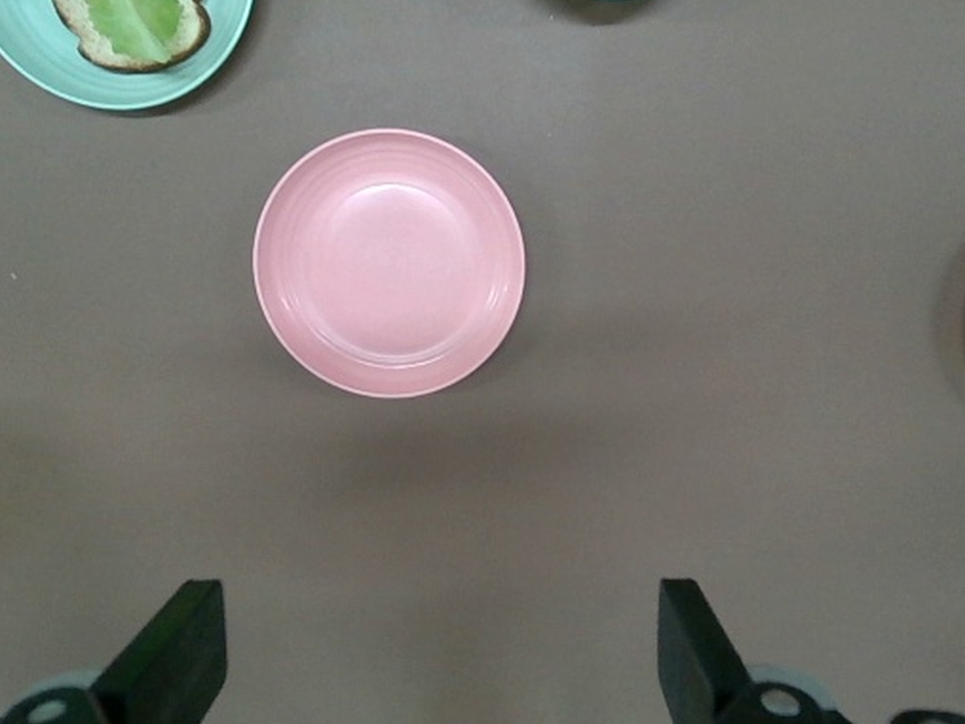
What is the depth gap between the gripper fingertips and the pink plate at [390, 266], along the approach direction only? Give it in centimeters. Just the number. 40.3
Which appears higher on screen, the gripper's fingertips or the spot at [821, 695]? the gripper's fingertips
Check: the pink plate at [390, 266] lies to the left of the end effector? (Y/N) Y
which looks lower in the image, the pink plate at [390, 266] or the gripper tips the gripper tips
